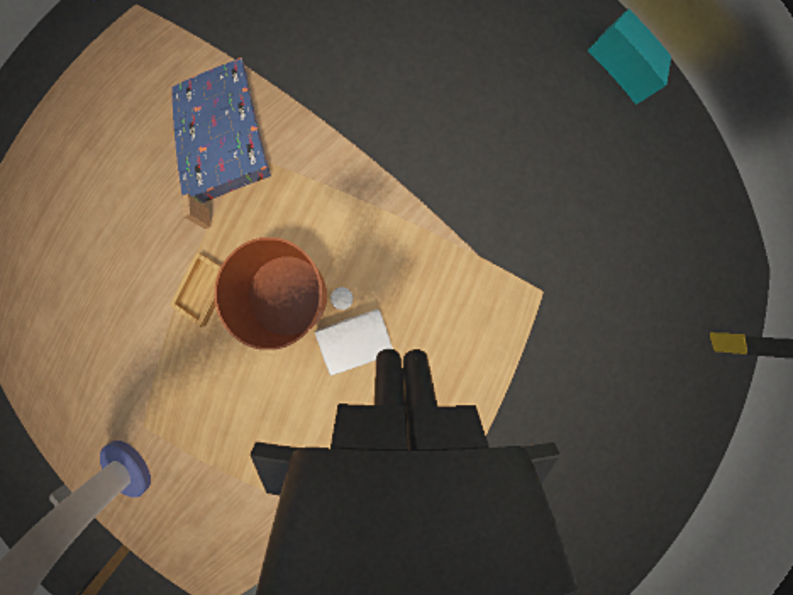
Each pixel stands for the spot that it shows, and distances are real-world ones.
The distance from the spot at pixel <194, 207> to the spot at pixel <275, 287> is 13.1 centimeters.
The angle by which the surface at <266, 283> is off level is 0°.
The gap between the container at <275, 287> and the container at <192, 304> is 2.4 centimeters.
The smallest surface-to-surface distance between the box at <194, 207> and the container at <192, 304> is 3.1 centimeters.
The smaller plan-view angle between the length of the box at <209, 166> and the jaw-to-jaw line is 69°.
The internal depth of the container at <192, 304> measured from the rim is 1.3 centimeters.
